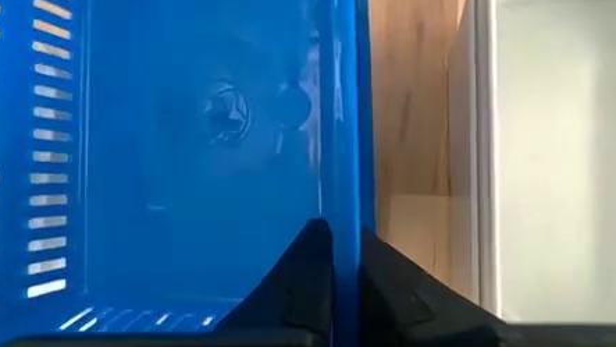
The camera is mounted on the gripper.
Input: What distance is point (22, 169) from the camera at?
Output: 159 millimetres
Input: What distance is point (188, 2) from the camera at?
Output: 180 millimetres
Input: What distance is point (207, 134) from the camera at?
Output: 177 millimetres
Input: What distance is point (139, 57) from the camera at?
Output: 183 millimetres
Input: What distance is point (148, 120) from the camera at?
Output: 181 millimetres
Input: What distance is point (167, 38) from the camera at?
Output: 181 millimetres
